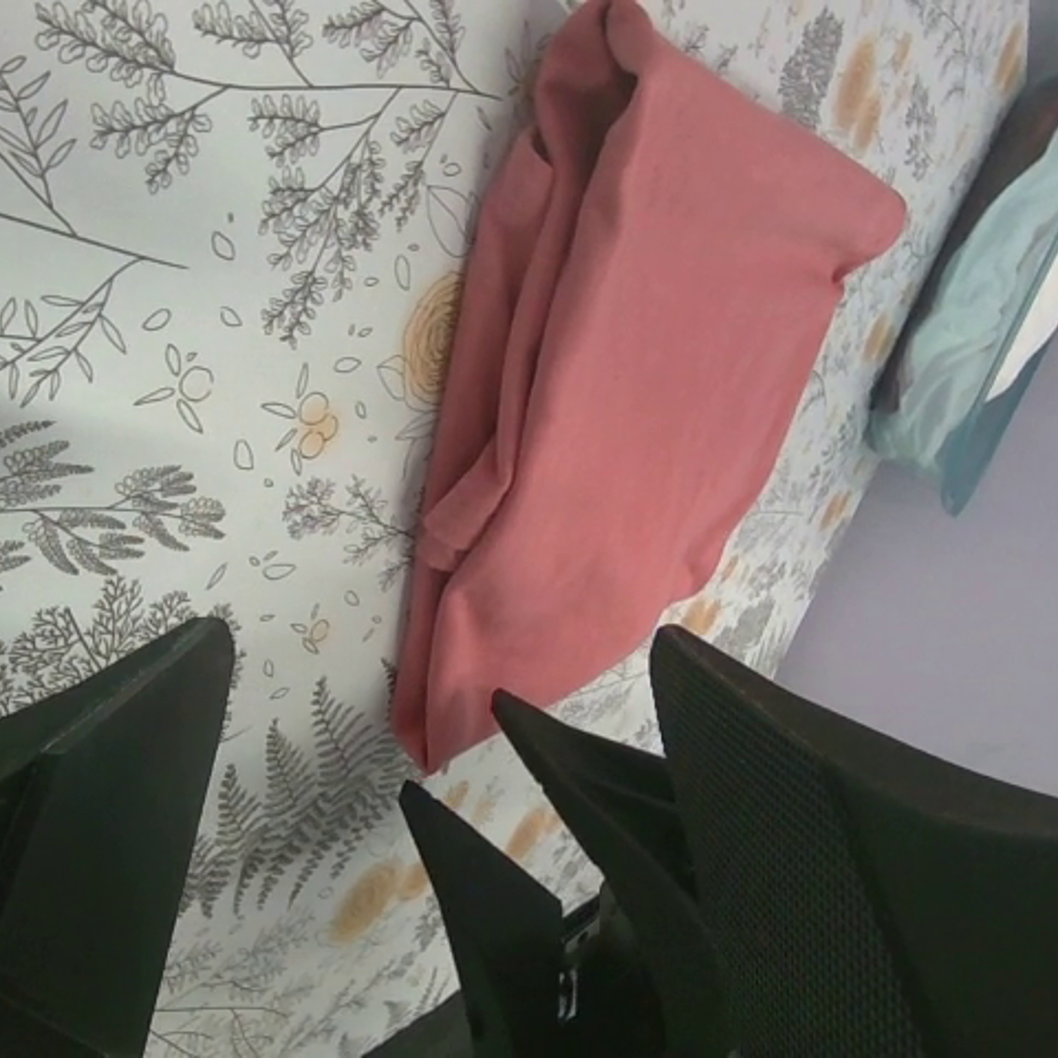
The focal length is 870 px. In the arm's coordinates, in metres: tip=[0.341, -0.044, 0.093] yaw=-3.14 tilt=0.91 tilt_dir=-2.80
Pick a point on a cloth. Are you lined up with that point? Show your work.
Cloth: at (671, 232)
Spot straight below the gripper: (161, 486)
Offset right in the image ~ 0.164 m
Offset up in the image ~ 0.026 m
Image right, in the arm's axes = (cos(yaw), sin(yaw)) = (cos(-3.14), sin(-3.14)) = (-1.000, -0.002)
Image up, in the arm's axes = (-sin(yaw), cos(yaw)) = (0.002, -1.000)
Move = offset right * image right + offset up * image up = 0.164 * (-1.000, -0.002) + 0.026 * (0.002, -1.000) = (-0.164, -0.026) m
New position = tip + move = (0.341, -0.044) + (-0.164, -0.026) = (0.177, -0.070) m
Distance to move = sqrt((-0.164)**2 + (-0.026)**2) = 0.166 m
Lined up (within 0.02 m)? 0.166 >= 0.02, so no
